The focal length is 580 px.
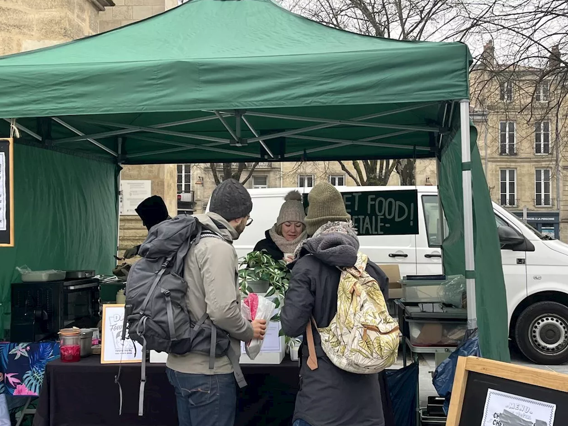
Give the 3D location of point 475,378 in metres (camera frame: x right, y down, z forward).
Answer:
(0.81, 0.70, 2.48)

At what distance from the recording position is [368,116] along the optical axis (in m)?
4.52

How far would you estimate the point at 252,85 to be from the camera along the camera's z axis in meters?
3.34

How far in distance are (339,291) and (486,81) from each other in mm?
9235

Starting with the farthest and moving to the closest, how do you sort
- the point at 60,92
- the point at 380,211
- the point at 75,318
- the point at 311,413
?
the point at 380,211 → the point at 75,318 → the point at 60,92 → the point at 311,413

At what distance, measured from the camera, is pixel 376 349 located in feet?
8.15

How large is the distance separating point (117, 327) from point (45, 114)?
54.9 inches

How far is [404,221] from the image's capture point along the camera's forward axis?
6.32 meters

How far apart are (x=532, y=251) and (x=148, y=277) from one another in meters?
6.11

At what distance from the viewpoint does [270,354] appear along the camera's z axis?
3.54 meters

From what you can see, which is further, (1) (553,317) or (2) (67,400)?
(1) (553,317)

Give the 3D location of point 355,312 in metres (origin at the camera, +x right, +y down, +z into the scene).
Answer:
(0.31, 0.43, 2.54)

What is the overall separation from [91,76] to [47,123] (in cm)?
201

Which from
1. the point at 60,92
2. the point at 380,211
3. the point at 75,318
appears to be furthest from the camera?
the point at 380,211

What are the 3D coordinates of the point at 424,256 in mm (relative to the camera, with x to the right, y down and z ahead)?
(1897, 589, 7882)

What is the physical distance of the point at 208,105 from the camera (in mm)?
3336

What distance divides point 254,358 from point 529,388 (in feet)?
4.65

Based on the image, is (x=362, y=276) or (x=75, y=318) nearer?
(x=362, y=276)

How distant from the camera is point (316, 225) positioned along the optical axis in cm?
296

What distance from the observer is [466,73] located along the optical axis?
10.4 ft

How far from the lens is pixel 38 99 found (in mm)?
3474

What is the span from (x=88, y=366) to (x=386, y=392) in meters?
1.88

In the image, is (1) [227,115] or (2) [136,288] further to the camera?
(1) [227,115]
